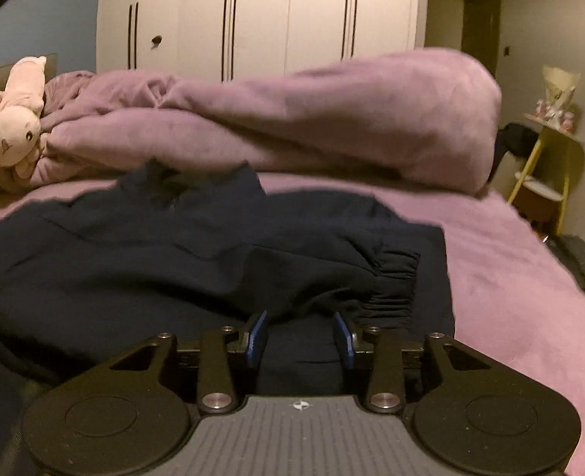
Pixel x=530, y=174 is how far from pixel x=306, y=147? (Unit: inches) 70.3 in
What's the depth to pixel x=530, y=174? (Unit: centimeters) 133.8 cm
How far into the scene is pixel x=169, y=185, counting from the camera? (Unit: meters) 0.371 m
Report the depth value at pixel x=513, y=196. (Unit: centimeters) 132.5 cm
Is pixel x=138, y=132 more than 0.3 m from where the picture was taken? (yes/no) Yes
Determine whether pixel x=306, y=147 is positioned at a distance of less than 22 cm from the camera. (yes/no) No
